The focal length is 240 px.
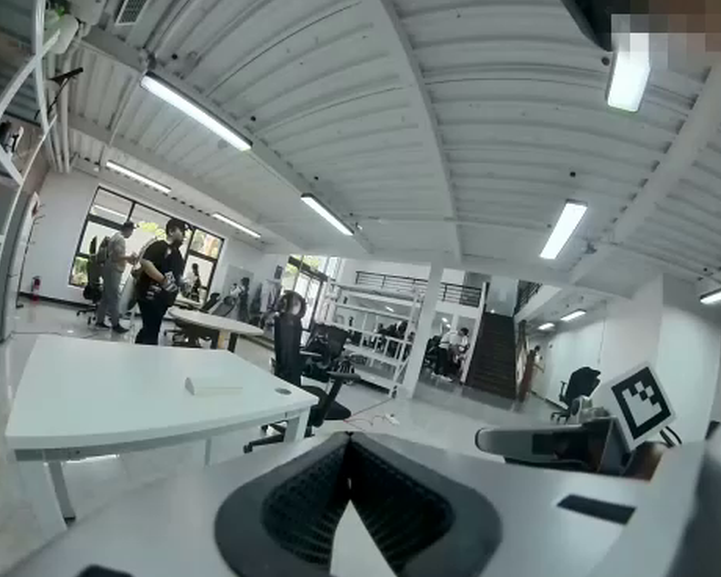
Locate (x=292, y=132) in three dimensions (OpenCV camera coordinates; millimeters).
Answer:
(-716, -1735, 2344)

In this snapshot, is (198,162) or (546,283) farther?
(546,283)

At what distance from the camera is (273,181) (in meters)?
3.370

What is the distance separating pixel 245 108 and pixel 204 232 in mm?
3455

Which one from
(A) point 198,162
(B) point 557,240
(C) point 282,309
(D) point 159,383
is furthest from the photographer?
(A) point 198,162

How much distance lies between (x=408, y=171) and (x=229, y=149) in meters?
2.312

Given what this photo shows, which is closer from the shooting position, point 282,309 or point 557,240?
point 282,309

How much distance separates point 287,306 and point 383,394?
3.022 m

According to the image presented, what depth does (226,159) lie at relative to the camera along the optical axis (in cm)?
290.1

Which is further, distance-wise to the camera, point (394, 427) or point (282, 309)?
point (394, 427)

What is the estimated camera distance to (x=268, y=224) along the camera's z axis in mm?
4694

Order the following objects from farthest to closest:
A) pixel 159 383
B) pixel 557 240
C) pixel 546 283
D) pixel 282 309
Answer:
pixel 546 283 > pixel 557 240 > pixel 282 309 > pixel 159 383

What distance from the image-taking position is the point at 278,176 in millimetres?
2886

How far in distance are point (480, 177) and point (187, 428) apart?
3.027 meters

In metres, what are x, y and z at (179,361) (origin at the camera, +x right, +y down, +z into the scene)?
(-0.653, 0.250, 0.691)

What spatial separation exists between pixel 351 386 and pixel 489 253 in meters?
3.396

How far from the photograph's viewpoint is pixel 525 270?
3.829 m

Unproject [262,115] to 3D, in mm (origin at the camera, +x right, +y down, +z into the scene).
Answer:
(-977, -1839, 2106)

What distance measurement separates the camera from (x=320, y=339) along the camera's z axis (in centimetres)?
265.5

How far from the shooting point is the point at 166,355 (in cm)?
69.8

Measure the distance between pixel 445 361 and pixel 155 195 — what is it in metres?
7.135

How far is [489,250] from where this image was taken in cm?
391.1

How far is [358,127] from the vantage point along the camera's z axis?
2.159 metres
